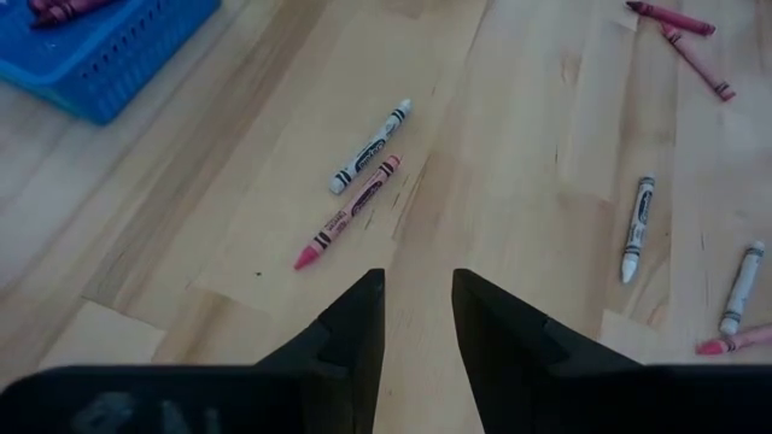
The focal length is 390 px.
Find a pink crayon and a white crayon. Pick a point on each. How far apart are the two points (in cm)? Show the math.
Pink crayon: at (339, 222), depth ≈ 22.9 cm
White crayon: at (344, 176), depth ≈ 23.7 cm
Offset in the image plane ≈ 2.8 cm
Depth offset = 23.7 - 22.9 = 0.8 cm
Total distance = √(offset in the image plane² + depth offset²) = √(2.8² + 0.8²) = 2.9 cm
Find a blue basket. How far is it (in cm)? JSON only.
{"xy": [85, 64], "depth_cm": 17.7}
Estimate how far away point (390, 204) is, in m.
0.24
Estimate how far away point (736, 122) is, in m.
0.34
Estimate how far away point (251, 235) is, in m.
0.22
